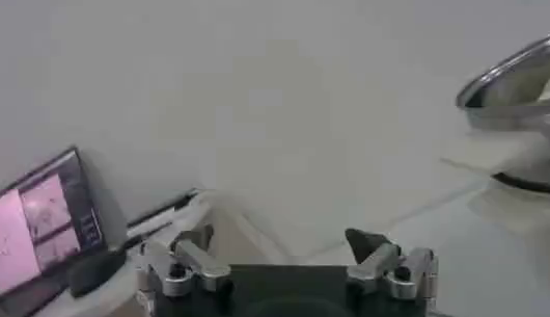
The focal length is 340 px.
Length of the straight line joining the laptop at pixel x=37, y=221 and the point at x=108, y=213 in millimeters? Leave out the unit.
177
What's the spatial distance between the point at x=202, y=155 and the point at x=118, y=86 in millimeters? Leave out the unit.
245
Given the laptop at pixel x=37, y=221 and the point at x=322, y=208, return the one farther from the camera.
laptop at pixel x=37, y=221
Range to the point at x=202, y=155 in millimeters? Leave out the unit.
726
